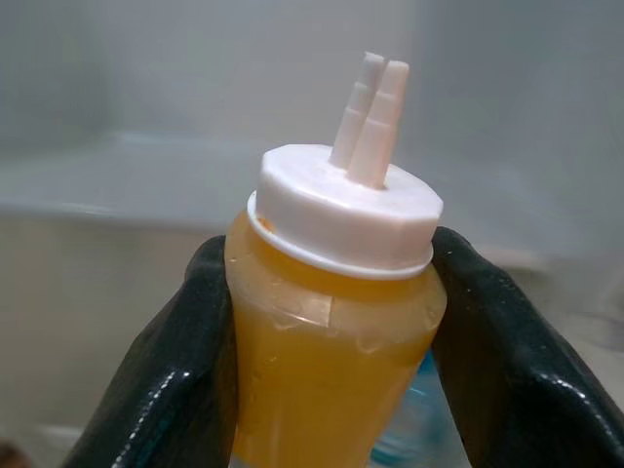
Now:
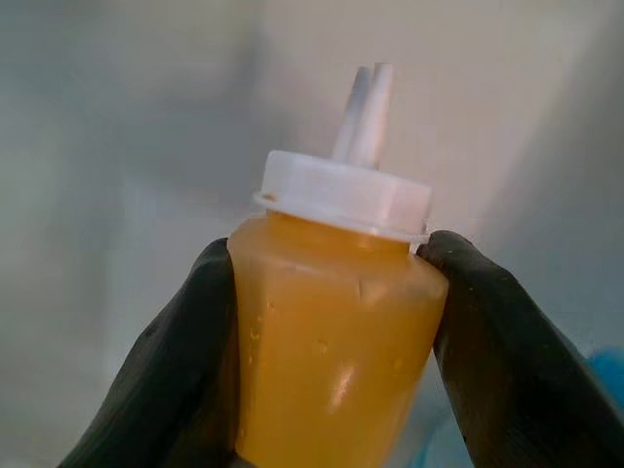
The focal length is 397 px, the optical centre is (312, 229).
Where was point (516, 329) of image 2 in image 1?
on the gripper
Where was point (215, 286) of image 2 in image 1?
on the gripper
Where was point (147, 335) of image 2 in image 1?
on the gripper
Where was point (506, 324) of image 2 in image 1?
on the gripper
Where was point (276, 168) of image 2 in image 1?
moved
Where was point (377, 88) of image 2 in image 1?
moved
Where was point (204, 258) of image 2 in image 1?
on the gripper
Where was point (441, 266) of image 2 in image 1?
on the gripper
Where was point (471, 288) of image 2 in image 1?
on the gripper
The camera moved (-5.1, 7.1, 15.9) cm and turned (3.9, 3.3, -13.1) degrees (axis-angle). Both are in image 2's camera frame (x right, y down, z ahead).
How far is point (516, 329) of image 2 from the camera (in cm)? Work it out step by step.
Same point in image 1: it moves with the camera, so can't triangulate
Estimated depth: about 6.1 cm
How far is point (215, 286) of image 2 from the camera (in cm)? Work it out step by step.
Same point in image 1: it moves with the camera, so can't triangulate
Estimated depth: about 6.8 cm
